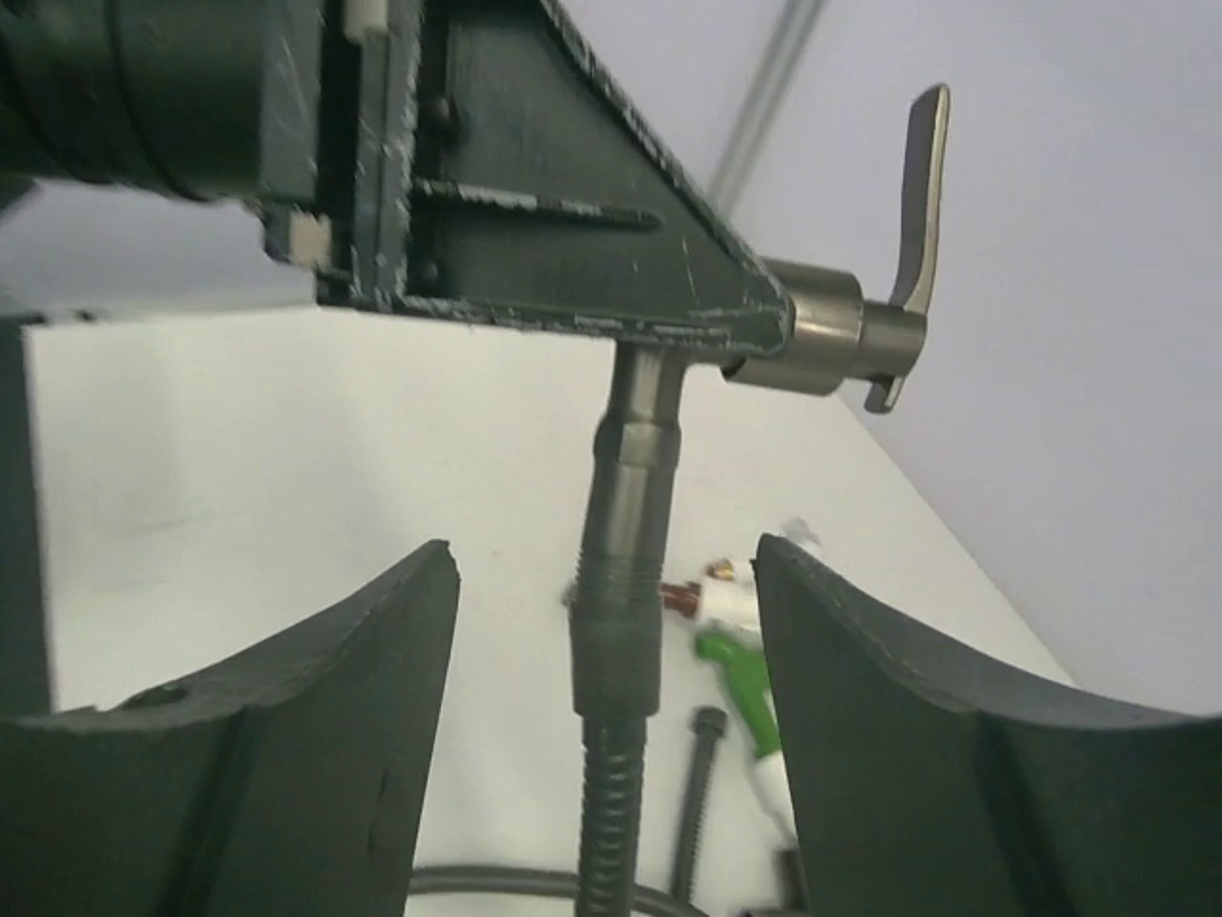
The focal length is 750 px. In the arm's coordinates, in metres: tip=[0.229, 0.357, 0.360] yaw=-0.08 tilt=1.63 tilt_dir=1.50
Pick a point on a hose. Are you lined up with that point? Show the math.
Hose: pixel (430, 879)
Going straight down, the gripper lands at: (593, 581)
Offset right in the picture ≈ -0.005 m
Offset up in the picture ≈ 0.018 m (measured parallel to the ground, though from here the point appears below the landing spot)
Picture right, in the arm's axes = (cos(yaw), sin(yaw)) = (cos(-0.08), sin(-0.08)) = (0.997, -0.080)
Picture up, in the arm's axes = (-sin(yaw), cos(yaw)) = (0.080, 0.997)
Move = offset right × picture right + offset up × picture up = -0.005 × (0.997, -0.080) + 0.018 × (0.080, 0.997) = (-0.004, 0.018) m
Goal = tip + move = (0.229, 0.357) + (-0.004, 0.018) = (0.225, 0.375) m
Distance to move = √((-0.004)² + 0.018²) = 0.018 m
Lined up (within 0.02 m)? 0.018 < 0.02, so yes
